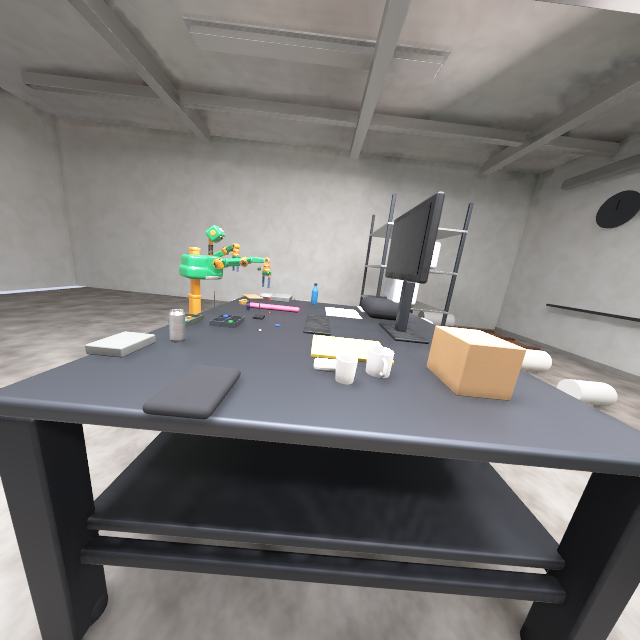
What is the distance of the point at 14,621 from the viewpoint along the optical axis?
2.421 feet

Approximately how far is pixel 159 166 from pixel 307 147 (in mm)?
3651

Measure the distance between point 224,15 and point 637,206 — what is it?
6.59 m

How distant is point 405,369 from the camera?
906mm

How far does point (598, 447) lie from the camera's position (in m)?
0.56

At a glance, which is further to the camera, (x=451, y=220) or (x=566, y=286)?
(x=451, y=220)

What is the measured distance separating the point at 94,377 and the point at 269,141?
6.56 meters

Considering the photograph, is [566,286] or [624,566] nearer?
[624,566]

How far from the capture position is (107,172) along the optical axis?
18.558 feet

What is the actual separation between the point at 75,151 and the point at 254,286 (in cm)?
525.4

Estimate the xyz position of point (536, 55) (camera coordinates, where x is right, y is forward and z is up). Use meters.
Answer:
(2.623, 2.781, 3.205)

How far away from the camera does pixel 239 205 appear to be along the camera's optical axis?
5.81 metres

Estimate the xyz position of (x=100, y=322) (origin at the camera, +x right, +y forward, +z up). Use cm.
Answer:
(-343.3, 359.0, -3.9)

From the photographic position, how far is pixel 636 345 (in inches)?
142.38

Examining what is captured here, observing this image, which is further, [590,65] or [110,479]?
[590,65]

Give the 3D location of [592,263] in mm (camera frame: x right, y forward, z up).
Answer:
(5128, 4319, 1063)

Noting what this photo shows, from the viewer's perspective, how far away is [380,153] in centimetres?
545.4

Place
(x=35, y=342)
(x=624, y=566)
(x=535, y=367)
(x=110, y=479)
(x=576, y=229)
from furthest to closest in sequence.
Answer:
(x=576, y=229) → (x=535, y=367) → (x=35, y=342) → (x=110, y=479) → (x=624, y=566)

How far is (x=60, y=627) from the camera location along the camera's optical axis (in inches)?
26.85

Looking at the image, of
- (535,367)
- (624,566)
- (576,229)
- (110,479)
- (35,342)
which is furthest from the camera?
(576,229)

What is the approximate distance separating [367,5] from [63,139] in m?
7.39

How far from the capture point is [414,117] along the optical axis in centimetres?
409.5

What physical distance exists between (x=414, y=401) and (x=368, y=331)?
76.0 cm
